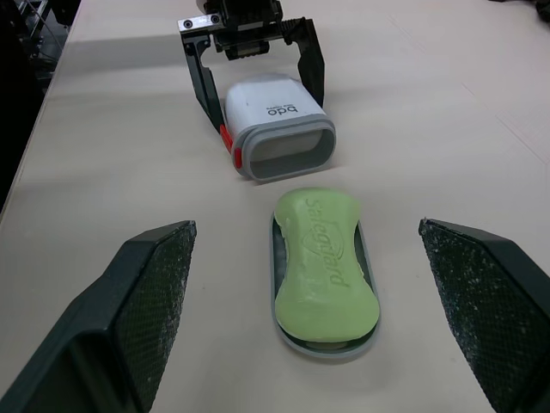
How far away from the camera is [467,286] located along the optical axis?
0.256 feet

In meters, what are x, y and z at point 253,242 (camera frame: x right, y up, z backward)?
(-0.015, -0.022, -0.215)

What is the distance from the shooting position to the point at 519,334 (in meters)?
0.06

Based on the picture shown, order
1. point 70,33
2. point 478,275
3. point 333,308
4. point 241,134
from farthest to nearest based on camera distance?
point 70,33, point 241,134, point 333,308, point 478,275

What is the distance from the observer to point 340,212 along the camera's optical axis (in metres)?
0.20

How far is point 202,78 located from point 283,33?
0.07 meters

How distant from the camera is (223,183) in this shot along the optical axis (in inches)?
9.98

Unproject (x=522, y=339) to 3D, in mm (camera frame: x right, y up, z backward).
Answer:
(45, -24, -61)

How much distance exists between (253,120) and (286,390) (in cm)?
16.0

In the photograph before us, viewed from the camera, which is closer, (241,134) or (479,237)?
(479,237)

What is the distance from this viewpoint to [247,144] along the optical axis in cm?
22.4

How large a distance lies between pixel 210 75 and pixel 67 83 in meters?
0.21

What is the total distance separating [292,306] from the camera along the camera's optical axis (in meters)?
0.16

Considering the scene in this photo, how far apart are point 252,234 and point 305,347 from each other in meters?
0.08

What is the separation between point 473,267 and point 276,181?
0.19 meters

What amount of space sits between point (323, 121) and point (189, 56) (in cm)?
11.2

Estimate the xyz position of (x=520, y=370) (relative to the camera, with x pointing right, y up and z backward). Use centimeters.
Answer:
(4.6, -3.0, -6.2)

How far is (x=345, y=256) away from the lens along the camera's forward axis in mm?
177

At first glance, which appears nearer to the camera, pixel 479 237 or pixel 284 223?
pixel 479 237

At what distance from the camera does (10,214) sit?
0.23 meters

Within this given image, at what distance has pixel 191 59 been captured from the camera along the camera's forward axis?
249 millimetres

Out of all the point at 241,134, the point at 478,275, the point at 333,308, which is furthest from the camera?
the point at 241,134

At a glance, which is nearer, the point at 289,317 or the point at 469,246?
the point at 469,246
